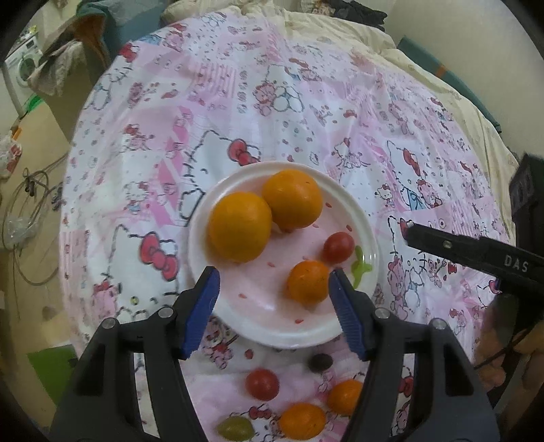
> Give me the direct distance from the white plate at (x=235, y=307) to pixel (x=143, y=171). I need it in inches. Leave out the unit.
6.6
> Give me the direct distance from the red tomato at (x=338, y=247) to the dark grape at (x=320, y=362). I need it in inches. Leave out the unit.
4.7
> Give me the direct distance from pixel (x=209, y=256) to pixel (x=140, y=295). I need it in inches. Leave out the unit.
3.0
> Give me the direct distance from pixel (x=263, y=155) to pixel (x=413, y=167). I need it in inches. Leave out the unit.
11.2
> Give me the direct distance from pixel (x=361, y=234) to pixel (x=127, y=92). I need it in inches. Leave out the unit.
15.4
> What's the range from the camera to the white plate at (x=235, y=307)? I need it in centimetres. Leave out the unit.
17.0
